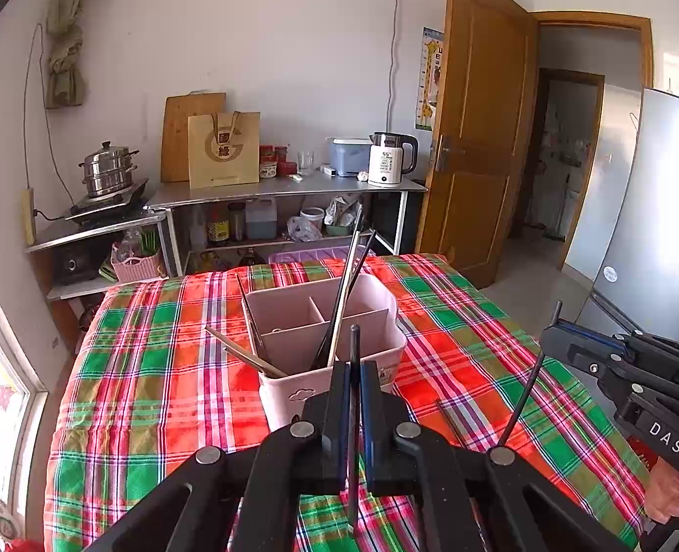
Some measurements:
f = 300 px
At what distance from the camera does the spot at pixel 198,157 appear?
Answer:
110.5 centimeters
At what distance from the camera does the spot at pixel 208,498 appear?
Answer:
5.0 centimeters
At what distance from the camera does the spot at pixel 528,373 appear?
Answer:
38.3 centimeters
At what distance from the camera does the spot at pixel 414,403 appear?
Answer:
34.6 centimeters
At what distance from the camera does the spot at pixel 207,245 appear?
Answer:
142.5 centimeters
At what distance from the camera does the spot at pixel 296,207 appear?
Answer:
161.9 centimeters
